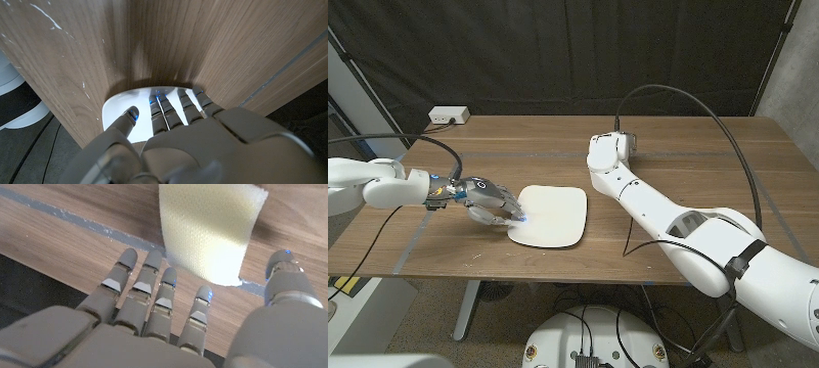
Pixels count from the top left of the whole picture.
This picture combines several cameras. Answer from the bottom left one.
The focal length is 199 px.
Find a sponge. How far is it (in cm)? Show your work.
Pixel: (208, 222)
Edges: (158, 210), (249, 238)
Apparent size = sqrt((249 - 158)**2 + (238 - 210)**2) = 95 px
Physical size ~ 7.2 cm
Distance from the camera = focal length * physical size / apparent size = 199 * 7.2 / 95 = 15.1 cm
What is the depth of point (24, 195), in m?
0.253
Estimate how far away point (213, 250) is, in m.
0.163
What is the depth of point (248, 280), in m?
0.203
